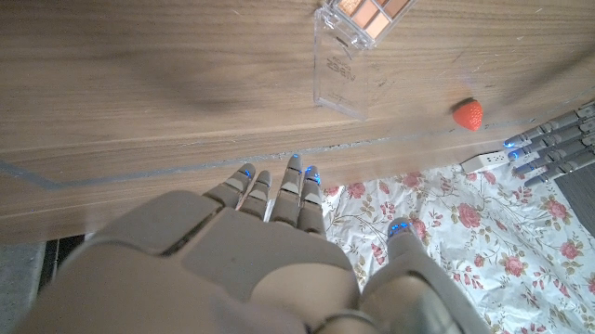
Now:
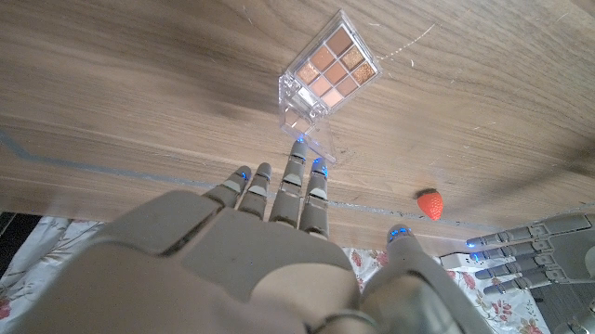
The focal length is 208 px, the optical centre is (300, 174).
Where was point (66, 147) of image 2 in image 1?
[88, 166]
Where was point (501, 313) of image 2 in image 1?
[522, 197]
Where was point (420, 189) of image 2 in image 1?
[457, 102]
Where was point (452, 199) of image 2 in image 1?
[487, 103]
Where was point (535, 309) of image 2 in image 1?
[554, 186]
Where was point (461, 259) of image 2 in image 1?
[483, 159]
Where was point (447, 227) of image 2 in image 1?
[475, 133]
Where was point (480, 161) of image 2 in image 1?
[529, 52]
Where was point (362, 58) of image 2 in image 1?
out of view
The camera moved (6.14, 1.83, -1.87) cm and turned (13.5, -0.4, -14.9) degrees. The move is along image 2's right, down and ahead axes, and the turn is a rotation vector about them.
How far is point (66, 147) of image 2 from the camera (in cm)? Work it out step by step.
In image 1: (88, 166)
Lens distortion: small
With the camera's turn undone = (88, 166) rotated by (-13.5, 0.4, 14.9) degrees = (96, 161)
Parallax in x = 96 - 66 = 30 px
Pixels from centre = 96 - 300 = -204 px
Depth = (focal length * move right - pixels from centre * move ahead) / parallax = (208 * 6.14 - (-204) * (-1.87)) / 30 = (1277.12 - 381.48) / 30 = 895.64 / 30 = 29.9 cm
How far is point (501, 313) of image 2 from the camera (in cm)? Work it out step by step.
In image 1: (522, 197)
Lens distortion: small, but non-square pixels can throw off triangulation
Estimated depth ~ 73.5 cm
